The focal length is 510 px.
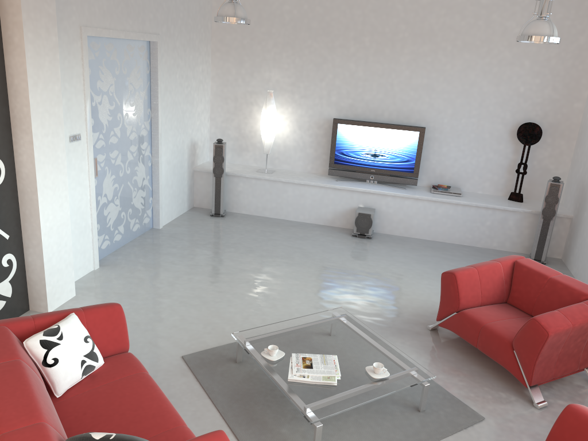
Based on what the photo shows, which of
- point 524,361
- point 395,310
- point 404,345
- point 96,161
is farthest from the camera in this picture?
point 96,161

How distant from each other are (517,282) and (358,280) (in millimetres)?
1786

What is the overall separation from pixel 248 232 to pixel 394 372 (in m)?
3.87

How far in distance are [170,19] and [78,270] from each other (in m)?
3.43

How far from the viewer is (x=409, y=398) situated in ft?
12.8

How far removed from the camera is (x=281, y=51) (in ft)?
25.5

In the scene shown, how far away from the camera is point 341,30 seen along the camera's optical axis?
24.5 ft

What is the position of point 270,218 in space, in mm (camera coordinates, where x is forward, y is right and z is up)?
(7898, -361, 31)

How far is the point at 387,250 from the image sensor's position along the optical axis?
6.92 m

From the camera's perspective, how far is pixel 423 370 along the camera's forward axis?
3.77 meters

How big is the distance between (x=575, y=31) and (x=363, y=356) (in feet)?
18.4

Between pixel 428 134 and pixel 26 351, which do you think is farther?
pixel 428 134

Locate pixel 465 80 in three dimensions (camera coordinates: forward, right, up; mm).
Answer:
(7279, 2450, 2007)

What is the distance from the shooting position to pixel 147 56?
6343mm

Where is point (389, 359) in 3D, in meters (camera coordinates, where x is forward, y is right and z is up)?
(3.88, 0.73, -1.06)

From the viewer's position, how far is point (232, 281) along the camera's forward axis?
18.5 ft

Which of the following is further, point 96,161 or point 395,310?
point 96,161

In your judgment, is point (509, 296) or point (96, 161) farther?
point (96, 161)

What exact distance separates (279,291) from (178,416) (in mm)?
2606

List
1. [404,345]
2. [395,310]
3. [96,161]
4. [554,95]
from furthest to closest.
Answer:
[554,95]
[96,161]
[395,310]
[404,345]

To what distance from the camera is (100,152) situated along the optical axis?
223 inches

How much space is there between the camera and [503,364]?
411cm

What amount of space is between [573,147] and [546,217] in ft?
4.32
